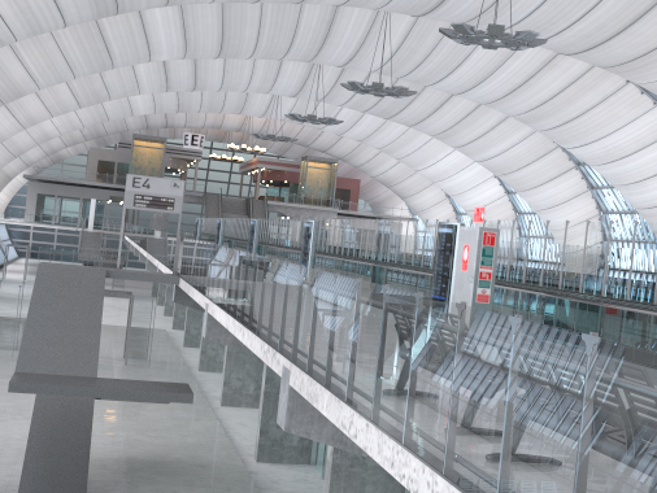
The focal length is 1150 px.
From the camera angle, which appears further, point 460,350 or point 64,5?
point 64,5

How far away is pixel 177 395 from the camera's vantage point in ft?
79.1

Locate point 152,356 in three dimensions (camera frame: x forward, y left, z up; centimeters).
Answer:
(5590, 830, -522)

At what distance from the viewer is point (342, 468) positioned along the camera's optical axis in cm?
2315

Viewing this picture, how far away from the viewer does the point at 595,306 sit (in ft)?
52.9

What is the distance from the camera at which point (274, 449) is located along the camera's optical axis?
33.0m

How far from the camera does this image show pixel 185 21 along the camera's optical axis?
61.8 meters

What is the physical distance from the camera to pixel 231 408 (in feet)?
140

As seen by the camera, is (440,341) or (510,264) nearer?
(440,341)

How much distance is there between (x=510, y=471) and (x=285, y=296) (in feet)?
25.7

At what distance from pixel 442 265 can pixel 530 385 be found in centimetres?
1376

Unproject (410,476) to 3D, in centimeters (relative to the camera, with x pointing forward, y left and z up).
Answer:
(769, -55, -154)

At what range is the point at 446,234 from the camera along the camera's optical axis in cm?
1941

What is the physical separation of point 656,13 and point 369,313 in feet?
135

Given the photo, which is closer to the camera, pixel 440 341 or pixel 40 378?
pixel 440 341

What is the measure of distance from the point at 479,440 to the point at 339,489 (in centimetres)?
1720

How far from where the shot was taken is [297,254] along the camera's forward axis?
41454 millimetres

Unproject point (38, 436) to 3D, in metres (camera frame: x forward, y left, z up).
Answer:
(28.13, 6.83, -4.51)

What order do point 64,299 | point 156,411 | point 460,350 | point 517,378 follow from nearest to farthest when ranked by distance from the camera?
point 517,378 → point 460,350 → point 64,299 → point 156,411

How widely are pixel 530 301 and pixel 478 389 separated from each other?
12.4 meters

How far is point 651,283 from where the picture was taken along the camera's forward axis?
1773 centimetres

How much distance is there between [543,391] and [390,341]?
3.06m

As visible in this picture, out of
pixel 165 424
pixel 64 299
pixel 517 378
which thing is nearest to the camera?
pixel 517 378
